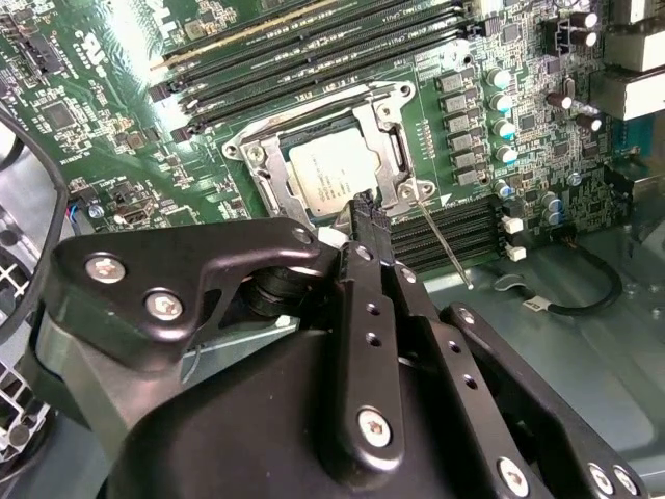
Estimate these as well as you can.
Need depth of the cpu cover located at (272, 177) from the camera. Around 218 millimetres.
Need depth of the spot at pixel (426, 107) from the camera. Around 209 millimetres.
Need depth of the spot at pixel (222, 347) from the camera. Around 280 millimetres.
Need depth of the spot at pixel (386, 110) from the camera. Around 205 millimetres.
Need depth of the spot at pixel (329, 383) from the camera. Around 73 millimetres.
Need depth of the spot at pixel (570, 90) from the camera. Around 203 millimetres.
